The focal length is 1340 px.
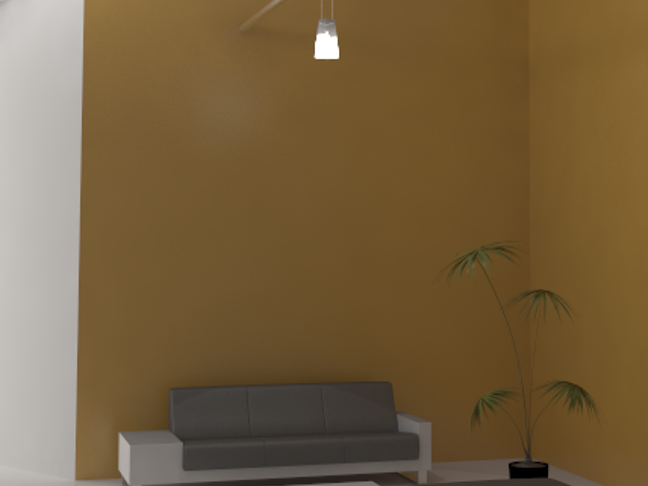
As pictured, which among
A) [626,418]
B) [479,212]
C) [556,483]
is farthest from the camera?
[479,212]

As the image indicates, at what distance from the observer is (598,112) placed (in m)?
10.9

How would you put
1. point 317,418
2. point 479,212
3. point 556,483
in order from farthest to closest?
point 479,212 → point 317,418 → point 556,483

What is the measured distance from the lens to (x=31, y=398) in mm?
11721

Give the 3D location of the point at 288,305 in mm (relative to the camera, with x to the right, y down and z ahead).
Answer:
(-303, 531, 11695)

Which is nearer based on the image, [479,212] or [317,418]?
[317,418]

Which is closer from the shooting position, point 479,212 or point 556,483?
point 556,483

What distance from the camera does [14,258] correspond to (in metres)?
11.9

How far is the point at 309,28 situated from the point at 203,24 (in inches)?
36.9

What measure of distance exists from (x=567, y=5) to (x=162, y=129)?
11.9ft

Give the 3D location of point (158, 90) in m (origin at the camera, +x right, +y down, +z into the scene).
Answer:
(-1.40, -1.30, 11.40)

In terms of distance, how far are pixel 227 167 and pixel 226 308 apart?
1.20 m

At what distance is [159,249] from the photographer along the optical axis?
11.4 metres

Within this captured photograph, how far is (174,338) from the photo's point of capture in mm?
11444

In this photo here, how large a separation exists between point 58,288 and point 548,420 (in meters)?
4.39

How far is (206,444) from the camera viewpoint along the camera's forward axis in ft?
34.3

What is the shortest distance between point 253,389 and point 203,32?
10.0 feet

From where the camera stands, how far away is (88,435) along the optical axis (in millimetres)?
11269

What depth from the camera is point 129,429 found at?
11.4 meters

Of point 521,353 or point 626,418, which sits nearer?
point 626,418

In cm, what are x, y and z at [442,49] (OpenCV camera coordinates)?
(108, -176, 1205)

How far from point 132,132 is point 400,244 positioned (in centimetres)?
255

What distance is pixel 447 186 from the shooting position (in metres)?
12.1
